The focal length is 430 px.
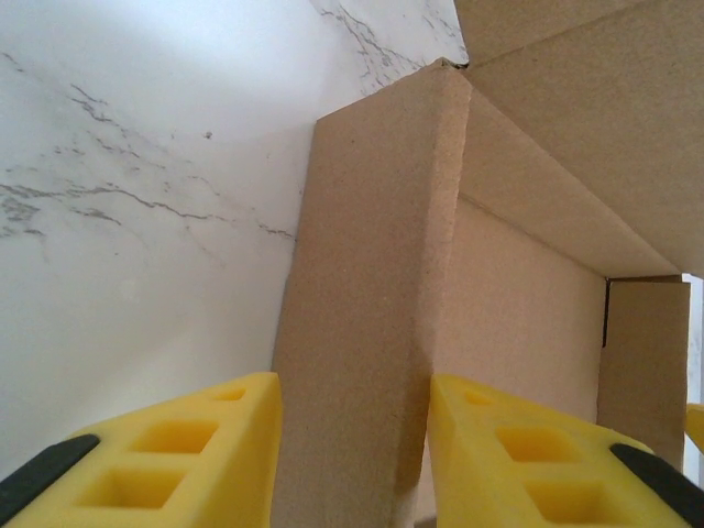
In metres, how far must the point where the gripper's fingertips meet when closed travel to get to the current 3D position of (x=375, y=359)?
0.012

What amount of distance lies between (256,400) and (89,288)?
0.154 feet

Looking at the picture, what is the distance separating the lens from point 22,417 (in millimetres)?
85

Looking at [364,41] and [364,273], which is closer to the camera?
[364,273]

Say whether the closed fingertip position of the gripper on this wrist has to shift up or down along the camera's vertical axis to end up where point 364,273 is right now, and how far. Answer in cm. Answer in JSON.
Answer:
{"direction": "up", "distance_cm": 2.7}

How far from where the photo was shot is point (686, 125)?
119 millimetres

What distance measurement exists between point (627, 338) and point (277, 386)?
30.1 cm

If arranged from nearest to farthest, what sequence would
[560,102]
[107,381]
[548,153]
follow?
[107,381] → [560,102] → [548,153]

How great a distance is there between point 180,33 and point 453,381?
0.105m

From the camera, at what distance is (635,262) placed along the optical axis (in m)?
0.266

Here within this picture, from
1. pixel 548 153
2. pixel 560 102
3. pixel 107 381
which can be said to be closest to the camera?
pixel 107 381

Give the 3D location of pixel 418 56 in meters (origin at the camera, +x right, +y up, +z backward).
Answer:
(0.027, 0.082, -0.171)

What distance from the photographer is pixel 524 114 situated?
0.121 metres

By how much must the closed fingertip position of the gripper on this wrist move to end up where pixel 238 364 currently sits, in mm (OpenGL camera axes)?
(-32, 2, -22)

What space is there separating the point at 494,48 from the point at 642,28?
29 mm

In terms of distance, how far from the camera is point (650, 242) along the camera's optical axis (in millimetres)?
224

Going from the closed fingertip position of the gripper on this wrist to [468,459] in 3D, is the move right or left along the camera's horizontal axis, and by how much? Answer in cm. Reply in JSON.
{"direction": "right", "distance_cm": 1.7}

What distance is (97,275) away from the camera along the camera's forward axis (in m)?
0.094

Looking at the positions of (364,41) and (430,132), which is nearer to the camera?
(430,132)

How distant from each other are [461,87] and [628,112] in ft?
0.163

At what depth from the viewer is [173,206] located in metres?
0.105

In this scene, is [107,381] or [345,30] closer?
[107,381]

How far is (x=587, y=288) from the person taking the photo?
0.958 ft

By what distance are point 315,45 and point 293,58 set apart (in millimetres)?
11

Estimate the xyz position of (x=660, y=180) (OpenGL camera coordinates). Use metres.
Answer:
(0.111, 0.029, -0.153)

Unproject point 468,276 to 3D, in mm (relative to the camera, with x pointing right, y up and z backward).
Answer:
(53, -7, -195)

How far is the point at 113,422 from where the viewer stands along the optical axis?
6.9cm
